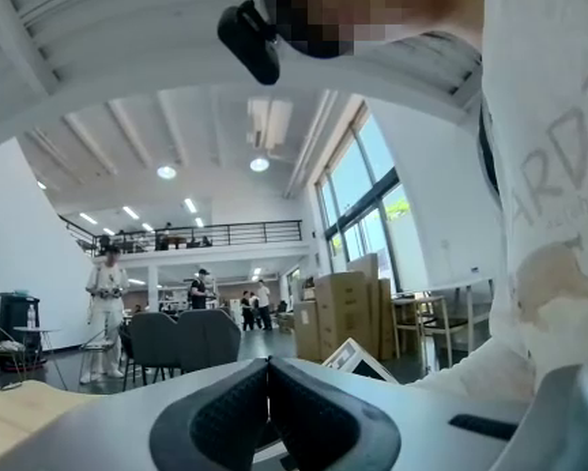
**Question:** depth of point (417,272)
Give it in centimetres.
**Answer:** 327.9 centimetres

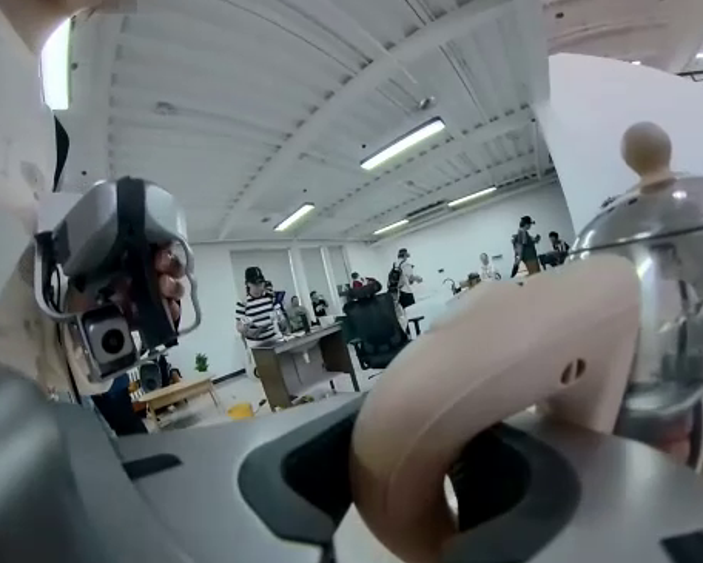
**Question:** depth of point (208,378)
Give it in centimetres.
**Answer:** 264.9 centimetres

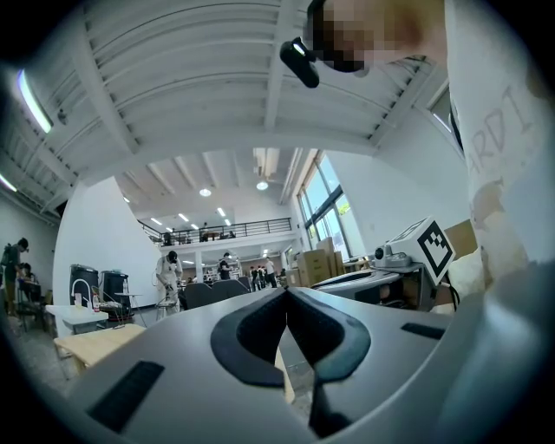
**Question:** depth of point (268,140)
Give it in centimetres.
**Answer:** 156.2 centimetres

